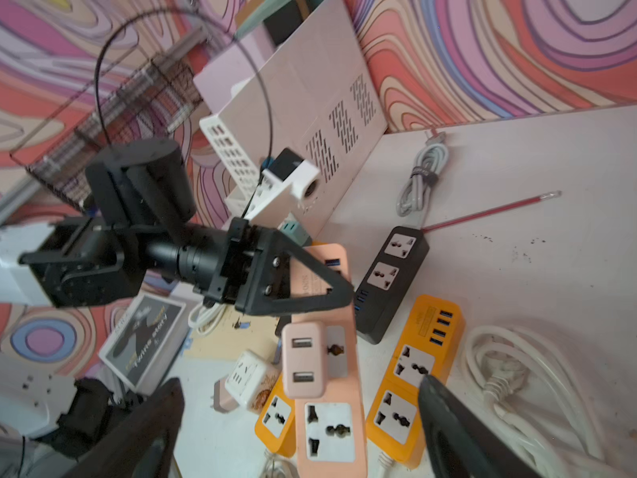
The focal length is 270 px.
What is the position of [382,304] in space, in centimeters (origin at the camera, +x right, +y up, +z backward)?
(8.0, -7.9, -35.0)

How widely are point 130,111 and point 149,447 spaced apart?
752 mm

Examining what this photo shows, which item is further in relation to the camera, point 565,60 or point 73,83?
point 73,83

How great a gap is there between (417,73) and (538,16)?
0.590 ft

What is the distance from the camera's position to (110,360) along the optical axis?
57.9 cm

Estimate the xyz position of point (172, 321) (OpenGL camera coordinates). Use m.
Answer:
(-0.309, -0.162, -0.546)

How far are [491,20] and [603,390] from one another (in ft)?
1.523

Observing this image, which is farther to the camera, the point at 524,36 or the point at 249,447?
the point at 524,36

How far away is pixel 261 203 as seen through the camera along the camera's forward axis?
0.246 meters

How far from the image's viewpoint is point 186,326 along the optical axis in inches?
22.02

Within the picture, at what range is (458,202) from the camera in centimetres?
42.6

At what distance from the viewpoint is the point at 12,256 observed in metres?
0.208

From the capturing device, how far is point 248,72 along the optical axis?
46.4 centimetres

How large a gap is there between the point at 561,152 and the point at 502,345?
0.919 ft

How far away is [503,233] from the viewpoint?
362mm

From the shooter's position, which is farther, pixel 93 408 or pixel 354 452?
pixel 93 408

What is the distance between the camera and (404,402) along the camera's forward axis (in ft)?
0.897

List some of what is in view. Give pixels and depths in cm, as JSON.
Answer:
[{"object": "plug", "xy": [302, 361], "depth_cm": 16.6}, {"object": "black strip", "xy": [392, 281], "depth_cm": 36.3}]
